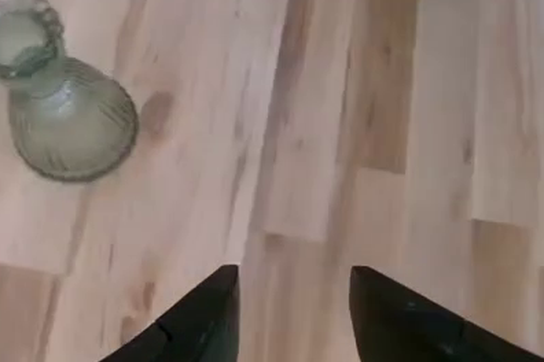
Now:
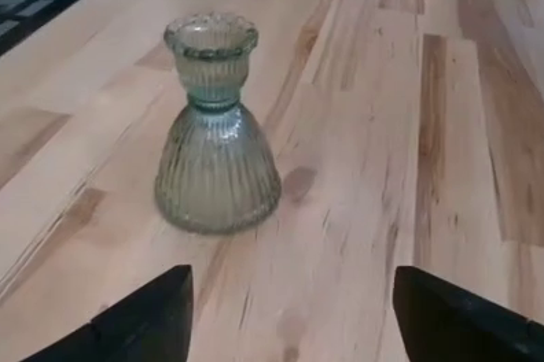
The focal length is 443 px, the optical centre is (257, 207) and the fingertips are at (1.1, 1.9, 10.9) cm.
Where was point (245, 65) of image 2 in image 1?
[59, 60]
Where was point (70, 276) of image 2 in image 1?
out of view
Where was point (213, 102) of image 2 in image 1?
[37, 94]
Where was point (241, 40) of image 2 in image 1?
[45, 31]
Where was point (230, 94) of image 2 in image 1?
[55, 81]
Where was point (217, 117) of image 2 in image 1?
[48, 100]
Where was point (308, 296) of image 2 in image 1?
[163, 235]
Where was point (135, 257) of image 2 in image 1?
[11, 210]
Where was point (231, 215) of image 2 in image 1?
[90, 166]
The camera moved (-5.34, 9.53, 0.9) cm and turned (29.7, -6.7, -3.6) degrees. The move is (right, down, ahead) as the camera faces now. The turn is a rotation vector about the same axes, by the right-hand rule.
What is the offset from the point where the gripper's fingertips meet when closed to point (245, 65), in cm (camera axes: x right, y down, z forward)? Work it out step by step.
Same point in image 1: (59, 60)
Lens distortion: small
Corrected for the turn = (59, 60) rotated by (-29.7, 6.7, 3.6) degrees = (127, 287)
Disparity in y = 287 − 65 = 222 px
Pixels from centre = 287 − 207 = 80 px
Depth = (focal length × move down − pixels from centre × move ahead) ÷ disparity = (443 × 9.53 − 80 × 0.9) ÷ 222 = (4221.79 − 72) ÷ 222 = 4149.79 ÷ 222 = 18.7 cm
Right of the camera = (x − centre x) × depth ÷ focal length = (245 − 257) × 18.7 ÷ 443 = -0.5 cm
Down from the camera = (y − centre y) × depth ÷ focal length = (65 − 207) × 18.7 ÷ 443 = -6.0 cm
From the fingertips = (right, down, depth) − fingertips = (-0.5, -6.0, 18.7) − (1.1, 1.9, 10.9) = (-1.6, -7.9, 7.8) cm
Would closing now pinch that exact spot? no
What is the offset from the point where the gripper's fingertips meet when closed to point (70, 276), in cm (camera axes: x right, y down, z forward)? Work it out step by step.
Same point in image 1: out of view, so can't triangulate
Estimated depth ≈ 20.9 cm
Right of the camera = (x − centre x) × depth ÷ focal length = (70 − 257) × 20.9 ÷ 443 = -8.8 cm
Down from the camera = (y − centre y) × depth ÷ focal length = (276 − 207) × 20.9 ÷ 443 = 3.3 cm
From the fingertips = (right, down, depth) − fingertips = (-8.8, 3.3, 20.9) − (1.1, 1.9, 10.9) = (-9.9, 1.4, 10.0) cm
Would closing now pinch that exact spot? no
